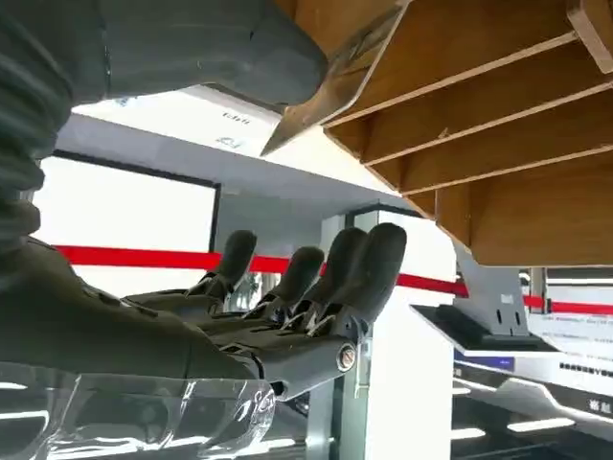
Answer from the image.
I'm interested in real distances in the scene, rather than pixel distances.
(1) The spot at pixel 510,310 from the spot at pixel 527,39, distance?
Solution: approximately 58.5 inches
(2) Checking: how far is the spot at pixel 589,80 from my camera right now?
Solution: approximately 4.4 inches
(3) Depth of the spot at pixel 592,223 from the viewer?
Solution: approximately 6.7 inches
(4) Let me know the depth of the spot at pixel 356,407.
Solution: approximately 136.6 inches
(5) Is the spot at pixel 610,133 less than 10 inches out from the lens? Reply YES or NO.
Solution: YES
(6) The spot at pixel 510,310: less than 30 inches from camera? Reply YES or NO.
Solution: NO
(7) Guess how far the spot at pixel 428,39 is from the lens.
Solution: approximately 5.7 inches
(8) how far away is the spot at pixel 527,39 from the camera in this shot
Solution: approximately 4.5 inches
